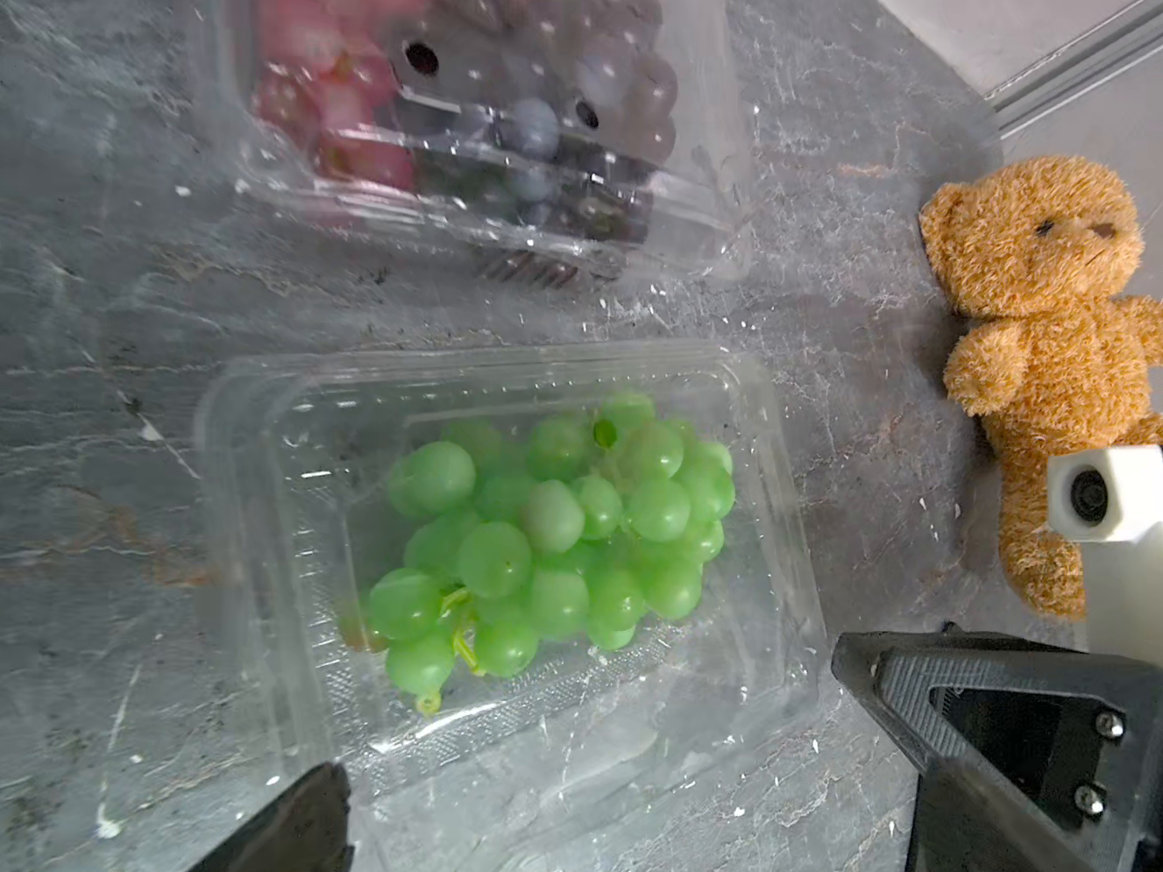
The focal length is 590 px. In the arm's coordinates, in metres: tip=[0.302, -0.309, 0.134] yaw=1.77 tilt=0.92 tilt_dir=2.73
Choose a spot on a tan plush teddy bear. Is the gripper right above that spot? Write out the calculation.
Tan plush teddy bear: at (1036, 244)
Spot straight below the gripper: (413, 721)
Offset right in the image ≈ 0.361 m
Offset up in the image ≈ 0.261 m
Image right, in the arm's axes = (cos(yaw), sin(yaw)) = (cos(1.77), sin(1.77)) = (-0.198, 0.980)
Image up, in the arm's axes = (-sin(yaw), cos(yaw)) = (-0.980, -0.198)
Move = offset right · image right + offset up · image up = 0.361 · (-0.198, 0.980) + 0.261 · (-0.980, -0.198) = (-0.327, 0.302) m
Target = tip + move = (0.302, -0.309) + (-0.327, 0.302) = (-0.025, -0.007) m
Distance to move = √((-0.327)² + 0.302²) = 0.445 m
Lined up (within 0.02 m)? 0.445 ≥ 0.02, so no
